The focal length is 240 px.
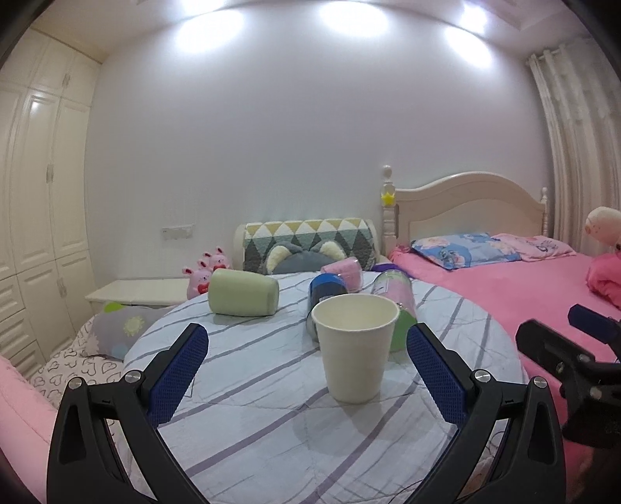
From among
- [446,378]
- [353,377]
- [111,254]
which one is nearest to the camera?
[446,378]

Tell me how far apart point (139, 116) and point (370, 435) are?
74.47 inches

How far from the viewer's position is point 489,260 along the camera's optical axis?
3.332 ft

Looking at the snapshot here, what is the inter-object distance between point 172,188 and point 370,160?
1.203 m

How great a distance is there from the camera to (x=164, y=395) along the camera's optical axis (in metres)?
0.061

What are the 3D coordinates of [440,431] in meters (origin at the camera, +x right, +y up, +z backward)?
(0.104, -0.141, -0.129)

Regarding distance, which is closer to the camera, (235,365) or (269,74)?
(235,365)

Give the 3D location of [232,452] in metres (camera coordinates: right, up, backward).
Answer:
(-0.057, -0.149, -0.126)

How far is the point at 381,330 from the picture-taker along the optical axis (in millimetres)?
161

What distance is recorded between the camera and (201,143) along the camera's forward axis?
4.014 feet

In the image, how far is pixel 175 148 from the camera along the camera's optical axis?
1218 millimetres

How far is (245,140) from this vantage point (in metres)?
1.238

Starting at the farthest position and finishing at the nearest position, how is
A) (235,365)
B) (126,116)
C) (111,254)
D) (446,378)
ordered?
(111,254) → (126,116) → (235,365) → (446,378)

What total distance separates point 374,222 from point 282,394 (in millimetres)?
1273

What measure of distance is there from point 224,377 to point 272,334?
0.345 ft

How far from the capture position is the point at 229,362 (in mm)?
246

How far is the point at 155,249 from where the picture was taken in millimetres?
1354

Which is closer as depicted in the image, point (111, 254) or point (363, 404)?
point (363, 404)

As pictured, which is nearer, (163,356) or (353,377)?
(163,356)

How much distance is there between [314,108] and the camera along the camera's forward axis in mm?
1214

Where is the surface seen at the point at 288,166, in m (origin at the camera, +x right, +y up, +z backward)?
(-0.121, 0.478, -1.285)

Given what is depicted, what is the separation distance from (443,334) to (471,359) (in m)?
0.065

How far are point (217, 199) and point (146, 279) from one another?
78.1 cm
